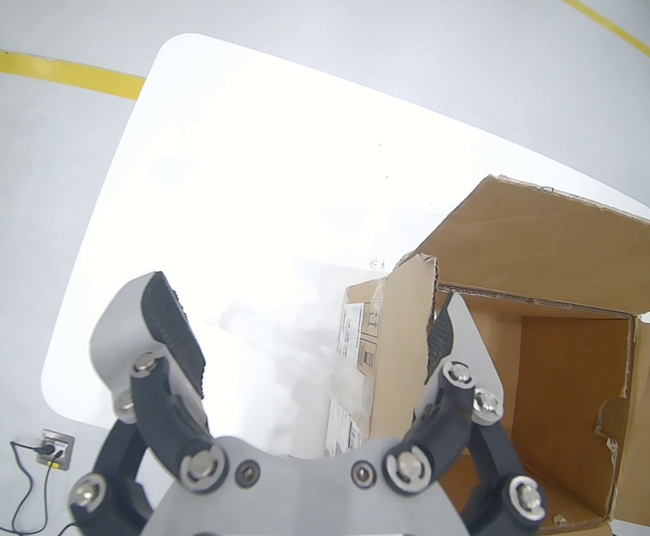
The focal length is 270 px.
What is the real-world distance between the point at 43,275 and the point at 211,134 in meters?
0.951

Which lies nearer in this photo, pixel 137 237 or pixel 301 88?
pixel 137 237

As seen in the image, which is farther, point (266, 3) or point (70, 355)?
point (266, 3)

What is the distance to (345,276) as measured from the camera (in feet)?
1.330

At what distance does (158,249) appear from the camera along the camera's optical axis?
0.360 metres

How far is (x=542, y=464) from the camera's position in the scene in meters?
0.350

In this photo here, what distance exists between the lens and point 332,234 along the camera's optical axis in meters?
0.410

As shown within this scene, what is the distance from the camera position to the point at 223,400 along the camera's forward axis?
0.351 meters

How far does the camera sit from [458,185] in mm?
460

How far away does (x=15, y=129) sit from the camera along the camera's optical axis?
2.889 ft

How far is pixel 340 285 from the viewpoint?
403mm

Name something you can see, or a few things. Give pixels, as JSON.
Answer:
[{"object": "black cable", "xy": [41, 450]}]

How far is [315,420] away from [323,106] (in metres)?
0.471

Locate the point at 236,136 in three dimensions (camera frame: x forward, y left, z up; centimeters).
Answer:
(40.1, 13.0, 19.4)

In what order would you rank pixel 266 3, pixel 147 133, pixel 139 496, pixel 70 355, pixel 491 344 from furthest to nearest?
pixel 266 3 > pixel 491 344 > pixel 147 133 > pixel 70 355 > pixel 139 496

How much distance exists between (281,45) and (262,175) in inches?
42.13

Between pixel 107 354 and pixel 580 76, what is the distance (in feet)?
7.505

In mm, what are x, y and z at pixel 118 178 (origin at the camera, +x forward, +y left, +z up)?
(362, 289, 127)
